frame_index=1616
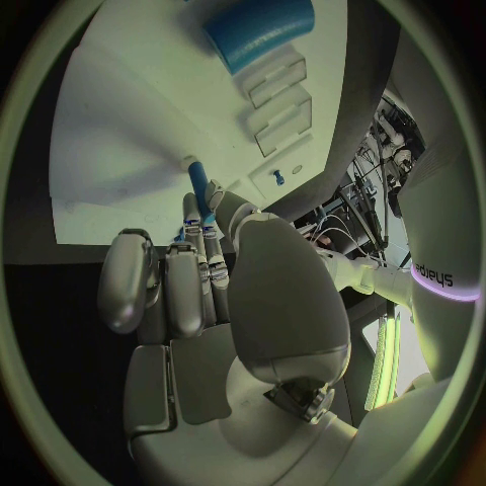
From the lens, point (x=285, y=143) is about 0.171m away.
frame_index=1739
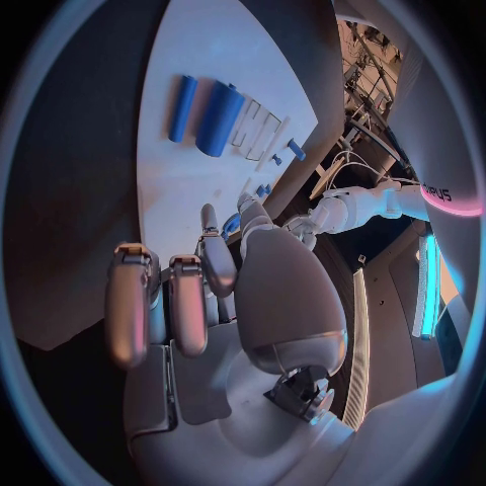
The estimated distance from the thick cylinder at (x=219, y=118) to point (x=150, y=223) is 0.152m.
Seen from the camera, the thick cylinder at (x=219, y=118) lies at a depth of 0.109m.
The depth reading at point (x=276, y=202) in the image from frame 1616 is 0.369m.
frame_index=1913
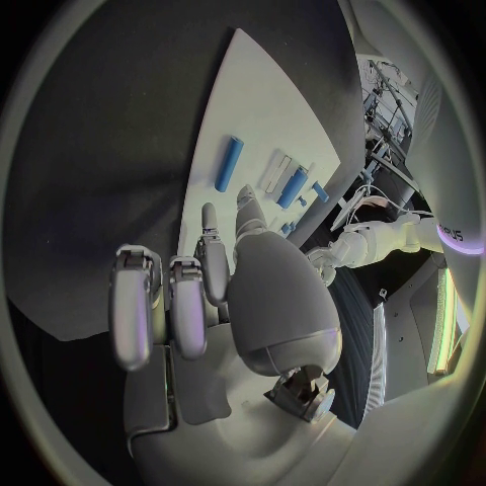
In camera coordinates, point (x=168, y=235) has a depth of 0.169m.
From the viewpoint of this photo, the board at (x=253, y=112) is 0.116m away.
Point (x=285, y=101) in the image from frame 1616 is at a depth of 0.096m.
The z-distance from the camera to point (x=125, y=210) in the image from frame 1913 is 0.109m.
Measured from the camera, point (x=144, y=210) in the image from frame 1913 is 0.124m away.
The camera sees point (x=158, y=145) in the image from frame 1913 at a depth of 0.093m.
